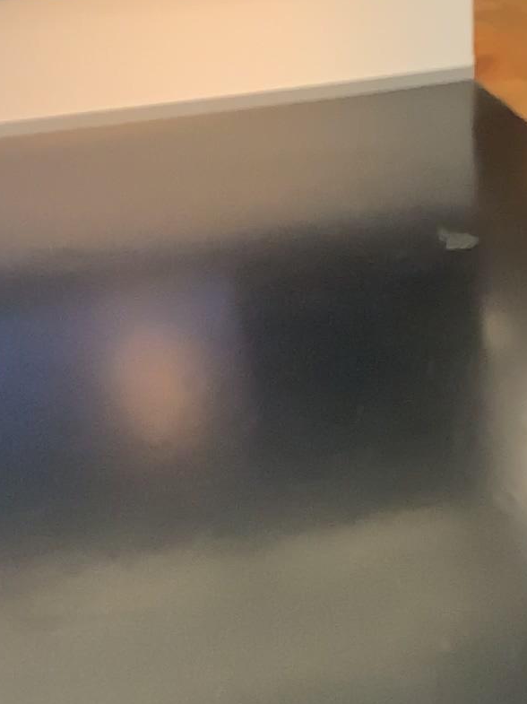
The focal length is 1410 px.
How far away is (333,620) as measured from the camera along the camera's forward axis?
3.82 metres

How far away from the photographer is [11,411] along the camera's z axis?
5060 mm

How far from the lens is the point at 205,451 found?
469 centimetres

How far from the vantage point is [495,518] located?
419 cm

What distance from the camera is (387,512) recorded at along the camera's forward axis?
14.0 feet
